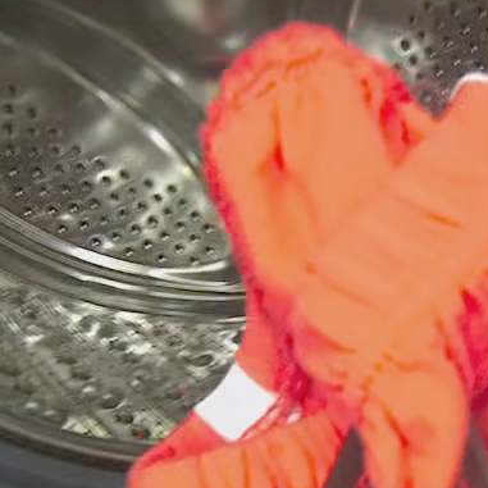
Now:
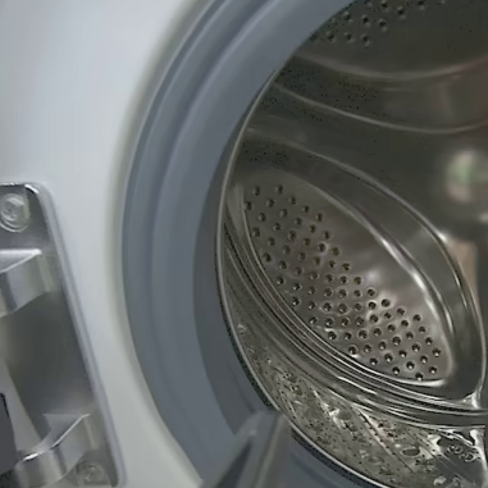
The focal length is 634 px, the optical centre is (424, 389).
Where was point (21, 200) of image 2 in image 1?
out of view
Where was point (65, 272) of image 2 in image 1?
out of view
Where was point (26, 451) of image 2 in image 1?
out of view
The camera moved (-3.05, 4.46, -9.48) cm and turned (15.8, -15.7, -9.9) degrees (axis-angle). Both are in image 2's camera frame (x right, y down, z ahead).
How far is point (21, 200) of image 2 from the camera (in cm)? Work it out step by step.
Match in image 1: out of view, so can't triangulate
Estimated depth: about 24.7 cm
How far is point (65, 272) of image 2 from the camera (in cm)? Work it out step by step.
Match in image 1: out of view, so can't triangulate
Estimated depth: about 26.2 cm
